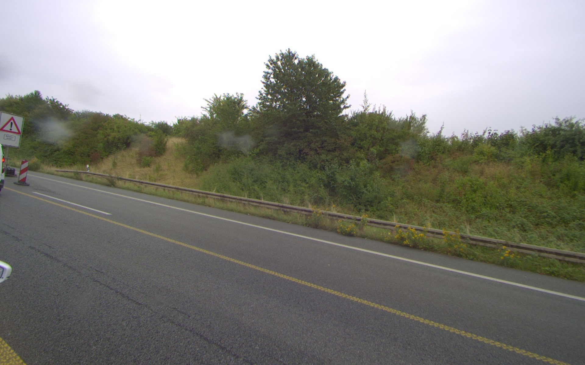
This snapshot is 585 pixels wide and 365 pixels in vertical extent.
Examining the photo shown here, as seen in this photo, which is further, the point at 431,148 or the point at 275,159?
the point at 275,159

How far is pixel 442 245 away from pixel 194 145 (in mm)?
25230

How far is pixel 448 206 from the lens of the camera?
15817 millimetres

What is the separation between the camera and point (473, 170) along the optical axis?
18099 mm

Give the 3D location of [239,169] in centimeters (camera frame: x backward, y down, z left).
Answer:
(-2213, -149, 398)

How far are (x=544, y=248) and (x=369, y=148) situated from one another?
528 inches

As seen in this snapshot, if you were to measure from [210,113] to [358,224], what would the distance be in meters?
26.2

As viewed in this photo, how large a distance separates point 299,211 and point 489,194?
952cm

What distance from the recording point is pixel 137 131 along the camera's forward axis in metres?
36.5

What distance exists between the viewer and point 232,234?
882cm

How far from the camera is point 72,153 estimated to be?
1408 inches

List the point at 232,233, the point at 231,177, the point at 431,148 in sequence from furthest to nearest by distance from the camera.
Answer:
the point at 231,177, the point at 431,148, the point at 232,233

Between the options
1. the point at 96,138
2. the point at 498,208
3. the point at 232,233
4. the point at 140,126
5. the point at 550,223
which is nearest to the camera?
the point at 232,233

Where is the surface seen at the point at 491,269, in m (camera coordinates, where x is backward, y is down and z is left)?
(-8.62, 2.19, -5.66)

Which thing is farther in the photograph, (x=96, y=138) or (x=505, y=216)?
(x=96, y=138)

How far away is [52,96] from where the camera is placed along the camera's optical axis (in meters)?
47.3

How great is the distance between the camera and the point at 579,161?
1508cm

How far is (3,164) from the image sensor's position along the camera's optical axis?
10.0 m

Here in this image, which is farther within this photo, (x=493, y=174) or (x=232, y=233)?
(x=493, y=174)

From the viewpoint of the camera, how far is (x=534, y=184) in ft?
49.7

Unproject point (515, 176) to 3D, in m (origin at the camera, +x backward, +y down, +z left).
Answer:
(-16.45, -0.76, -12.11)

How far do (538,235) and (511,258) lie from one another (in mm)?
3152

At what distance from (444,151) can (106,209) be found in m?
19.8
